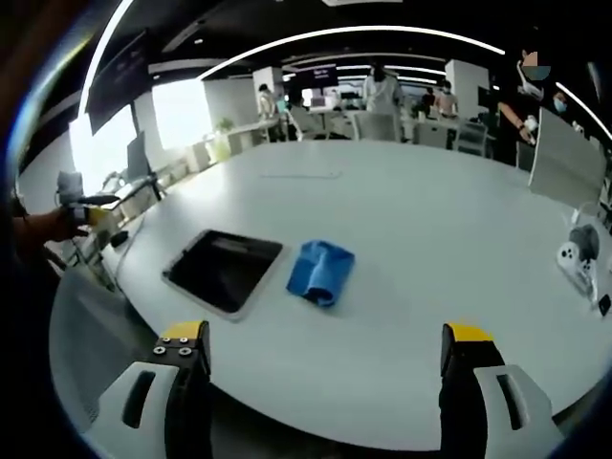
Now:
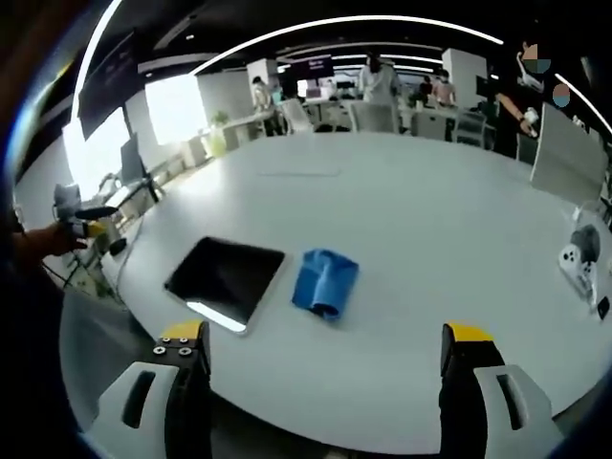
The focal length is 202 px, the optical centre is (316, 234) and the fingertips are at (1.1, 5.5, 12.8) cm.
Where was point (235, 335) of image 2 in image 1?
[229, 319]
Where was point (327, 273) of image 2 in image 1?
[323, 261]
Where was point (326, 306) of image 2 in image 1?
[321, 291]
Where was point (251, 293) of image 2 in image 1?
[248, 280]
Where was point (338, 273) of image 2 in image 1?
[334, 263]
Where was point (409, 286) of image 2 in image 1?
[406, 278]
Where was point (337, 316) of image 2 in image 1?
[331, 301]
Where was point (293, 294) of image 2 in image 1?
[288, 281]
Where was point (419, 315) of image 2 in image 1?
[416, 306]
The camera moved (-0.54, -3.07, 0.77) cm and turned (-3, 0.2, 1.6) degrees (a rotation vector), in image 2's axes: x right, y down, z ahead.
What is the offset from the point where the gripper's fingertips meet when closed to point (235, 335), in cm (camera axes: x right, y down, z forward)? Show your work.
Match in image 1: (229, 319)
Lens distortion: too large to triangulate
Depth ≈ 23.7 cm
Right of the camera ≈ -11.1 cm
Down from the camera ≈ 13.9 cm
From the fingertips = (right, down, depth) - fingertips = (-11.1, 13.9, 23.7) - (1.1, 5.5, 12.8) = (-12.2, 8.4, 10.9) cm
Between the fingers? no
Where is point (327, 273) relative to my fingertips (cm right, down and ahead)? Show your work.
Match in image 1: (323, 261)
Lens distortion: small
Corrected for the turn = (323, 261) rotated by (3, -0.2, -1.6) degrees = (323, 250)
Disparity in y = 250 - 273 = -23 px
Pixels from centre = 250 - 234 = 16 px
Depth = (focal length · move down - pixels from centre · move ahead) / disparity = (202 · (-3.07) - 16 · 0.77) / (-23) = (-620.14 - 12.32) / (-23) = -632.46 / (-23) = 27.5 cm
Right of the camera = (x - centre x) · depth / focal length = (327 - 316) · 27.5 / 202 = 1.5 cm
Down from the camera = (y - centre y) · depth / focal length = (273 - 234) · 27.5 / 202 = 5.3 cm
From the fingertips = (right, down, depth) - fingertips = (1.5, 5.3, 27.5) - (1.1, 5.5, 12.8) = (0.4, -0.2, 14.7) cm
Between the fingers? no
